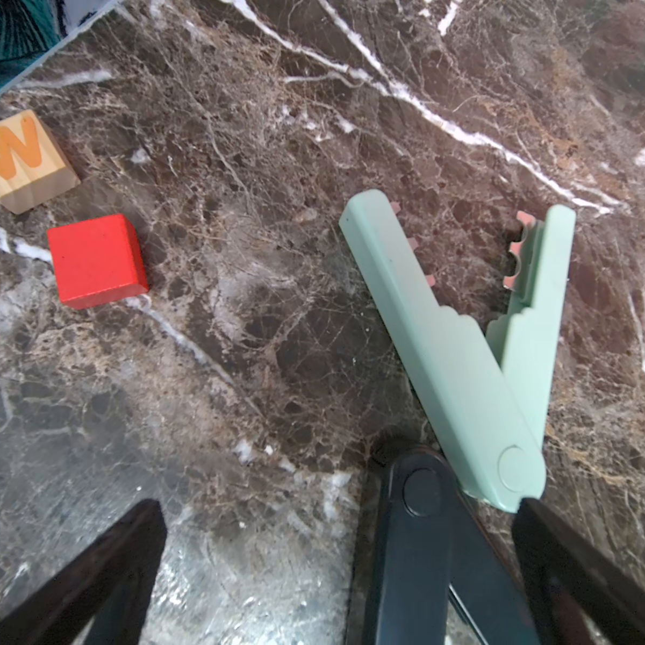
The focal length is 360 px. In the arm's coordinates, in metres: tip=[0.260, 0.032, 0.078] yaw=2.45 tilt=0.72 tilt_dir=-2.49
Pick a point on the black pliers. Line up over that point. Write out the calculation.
Black pliers: at (421, 547)
Spot straight below the gripper: (306, 471)
Offset right in the image: about 0.041 m
Offset up in the image: about -0.022 m
Image right, in the arm's axes = (cos(yaw), sin(yaw)) = (cos(2.45), sin(2.45)) = (-0.770, 0.638)
Image up, in the arm's axes = (-sin(yaw), cos(yaw)) = (-0.638, -0.770)
Move = offset right * image right + offset up * image up = 0.041 * (-0.770, 0.638) + (-0.022) * (-0.638, -0.770) = (-0.018, 0.043) m
Target = tip + move = (0.260, 0.032) + (-0.018, 0.043) = (0.242, 0.075) m
Distance to move = sqrt((-0.018)^2 + 0.043^2) = 0.047 m
Lined up to begin with (within 0.02 m)? 0.047 >= 0.02, so no
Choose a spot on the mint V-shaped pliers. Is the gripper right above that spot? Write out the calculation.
Mint V-shaped pliers: at (459, 346)
Spot straight below the gripper: (306, 471)
Offset right in the image: about 0.062 m
Offset up in the image: about 0.049 m
Image right, in the arm's axes = (cos(yaw), sin(yaw)) = (cos(2.45), sin(2.45)) = (-0.770, 0.638)
Image up, in the arm's axes = (-sin(yaw), cos(yaw)) = (-0.638, -0.770)
Move = offset right * image right + offset up * image up = 0.062 * (-0.770, 0.638) + 0.049 * (-0.638, -0.770) = (-0.079, 0.002) m
Target = tip + move = (0.260, 0.032) + (-0.079, 0.002) = (0.181, 0.034) m
Distance to move = sqrt((-0.079)^2 + 0.002^2) = 0.079 m
Lined up (within 0.02 m)? 0.079 >= 0.02, so no
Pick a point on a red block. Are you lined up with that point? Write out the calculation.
Red block: at (98, 259)
Spot straight below the gripper: (306, 471)
Offset right in the image: about -0.088 m
Offset up in the image: about 0.081 m
Image right, in the arm's axes = (cos(yaw), sin(yaw)) = (cos(2.45), sin(2.45)) = (-0.770, 0.638)
Image up, in the arm's axes = (-sin(yaw), cos(yaw)) = (-0.638, -0.770)
Move = offset right * image right + offset up * image up = -0.088 * (-0.770, 0.638) + 0.081 * (-0.638, -0.770) = (0.016, -0.119) m
Target = tip + move = (0.260, 0.032) + (0.016, -0.119) = (0.276, -0.087) m
Distance to move = sqrt(0.016^2 + (-0.119)^2) = 0.120 m
Lined up (within 0.02 m)? 0.120 >= 0.02, so no
